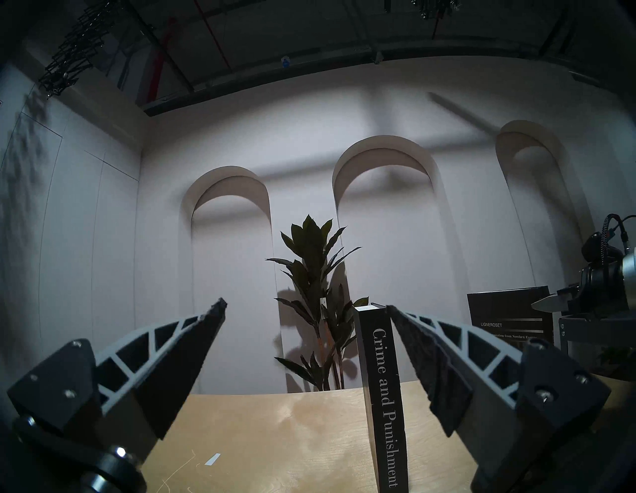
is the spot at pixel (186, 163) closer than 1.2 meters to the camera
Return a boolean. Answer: False
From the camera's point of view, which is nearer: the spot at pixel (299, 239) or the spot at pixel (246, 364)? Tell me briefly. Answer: That's the spot at pixel (299, 239).
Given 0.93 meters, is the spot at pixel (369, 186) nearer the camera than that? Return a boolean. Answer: False
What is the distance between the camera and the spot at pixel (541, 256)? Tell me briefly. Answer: The camera is 1.61 meters from the spot at pixel (541, 256).
